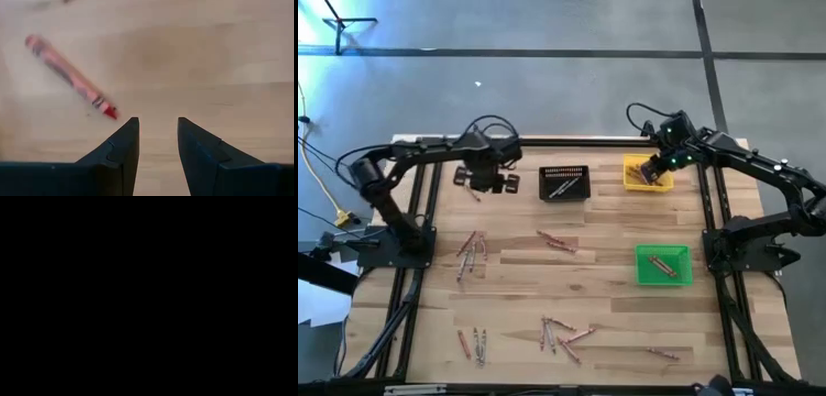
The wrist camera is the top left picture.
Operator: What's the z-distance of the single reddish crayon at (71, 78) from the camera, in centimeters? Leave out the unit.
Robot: 15.2
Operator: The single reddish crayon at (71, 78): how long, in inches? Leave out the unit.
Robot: 3.8
